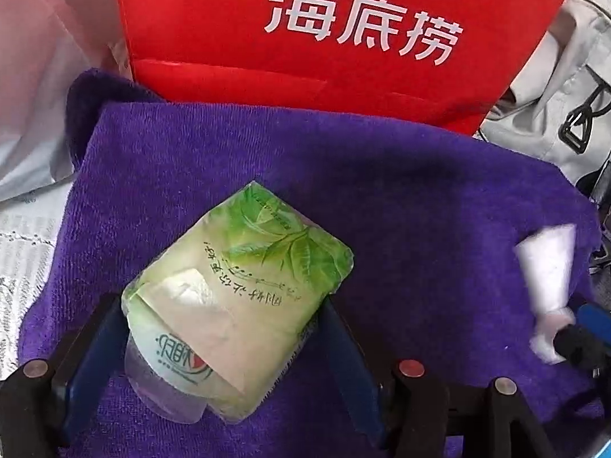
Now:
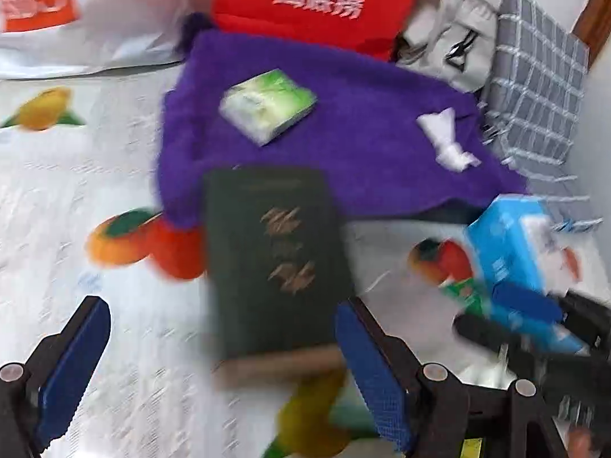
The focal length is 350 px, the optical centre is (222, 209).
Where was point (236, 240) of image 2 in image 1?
out of view
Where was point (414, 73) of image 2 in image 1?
[516, 158]
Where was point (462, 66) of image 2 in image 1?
[581, 143]
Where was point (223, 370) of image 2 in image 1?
out of view
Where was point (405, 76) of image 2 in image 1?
[503, 165]
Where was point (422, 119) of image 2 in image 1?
[524, 249]
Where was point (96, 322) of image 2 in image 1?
on the gripper
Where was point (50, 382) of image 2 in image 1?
on the gripper
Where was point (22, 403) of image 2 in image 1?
on the gripper
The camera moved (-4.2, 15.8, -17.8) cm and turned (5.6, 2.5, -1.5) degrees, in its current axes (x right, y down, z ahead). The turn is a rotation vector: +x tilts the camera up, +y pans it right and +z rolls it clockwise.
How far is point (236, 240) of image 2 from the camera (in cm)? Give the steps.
In image 1: out of view, so can't triangulate
Depth ≈ 17.9 cm
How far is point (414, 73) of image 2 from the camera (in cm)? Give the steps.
In image 1: (516, 158)
Lens distortion: too large to triangulate
Depth ≈ 36.7 cm
